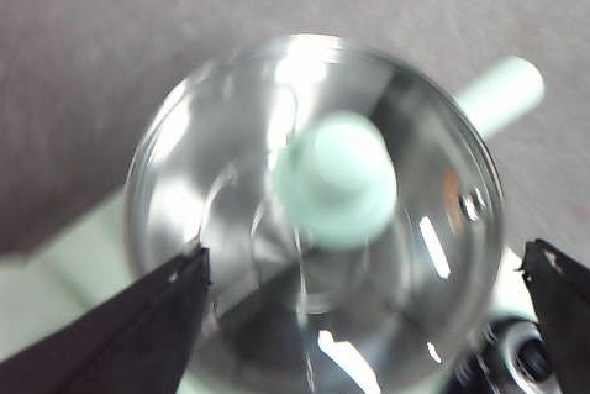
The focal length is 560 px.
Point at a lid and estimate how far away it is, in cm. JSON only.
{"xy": [336, 185], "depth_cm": 19.9}
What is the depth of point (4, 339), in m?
0.233
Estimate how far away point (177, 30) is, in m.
0.427
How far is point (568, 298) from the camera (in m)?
0.098
